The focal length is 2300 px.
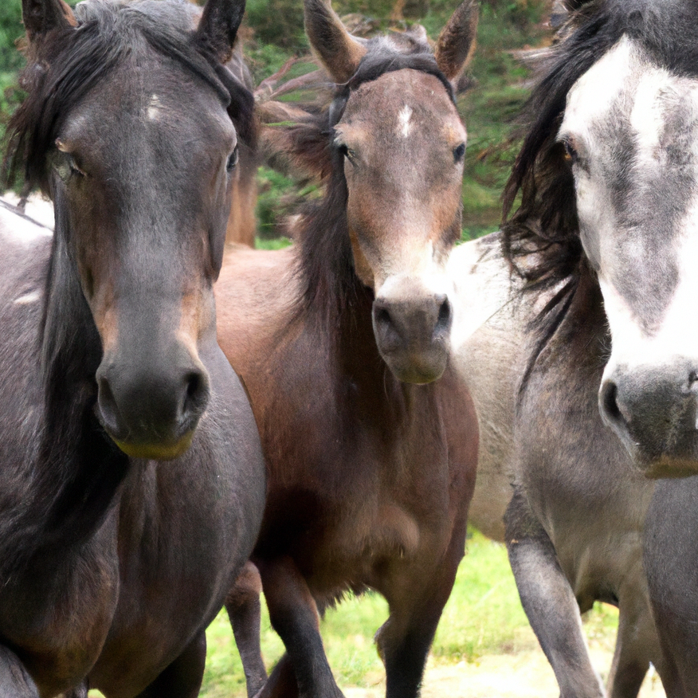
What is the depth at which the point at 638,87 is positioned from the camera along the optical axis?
5106 mm

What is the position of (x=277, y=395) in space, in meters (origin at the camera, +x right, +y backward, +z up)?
(-0.26, -8.48, -0.17)

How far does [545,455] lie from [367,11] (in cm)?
1414

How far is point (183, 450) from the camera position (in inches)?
197

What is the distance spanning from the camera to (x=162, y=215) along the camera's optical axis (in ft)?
16.3

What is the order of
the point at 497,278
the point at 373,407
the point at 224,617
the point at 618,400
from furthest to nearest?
1. the point at 224,617
2. the point at 497,278
3. the point at 373,407
4. the point at 618,400

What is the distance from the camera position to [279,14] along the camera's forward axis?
22.6 metres

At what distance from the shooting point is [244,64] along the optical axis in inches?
245

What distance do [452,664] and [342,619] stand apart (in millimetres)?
2163

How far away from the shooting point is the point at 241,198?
537 inches

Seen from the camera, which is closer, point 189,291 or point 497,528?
point 189,291

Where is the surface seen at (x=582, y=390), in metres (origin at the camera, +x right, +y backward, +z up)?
(0.69, -6.76, -0.12)

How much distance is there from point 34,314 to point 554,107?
1485 millimetres

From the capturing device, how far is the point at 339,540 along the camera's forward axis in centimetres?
802

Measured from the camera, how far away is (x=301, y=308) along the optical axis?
28.8 feet

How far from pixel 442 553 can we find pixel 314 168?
5.20 ft

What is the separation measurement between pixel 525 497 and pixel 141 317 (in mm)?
5002

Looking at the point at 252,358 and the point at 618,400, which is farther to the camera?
the point at 252,358

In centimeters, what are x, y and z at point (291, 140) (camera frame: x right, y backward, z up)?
(-22, -885, 80)

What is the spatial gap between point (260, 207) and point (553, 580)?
14350mm

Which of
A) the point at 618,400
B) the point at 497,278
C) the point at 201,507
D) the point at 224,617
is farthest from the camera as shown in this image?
the point at 224,617

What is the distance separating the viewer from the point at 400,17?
21177 millimetres

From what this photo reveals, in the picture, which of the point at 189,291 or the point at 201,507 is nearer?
the point at 189,291
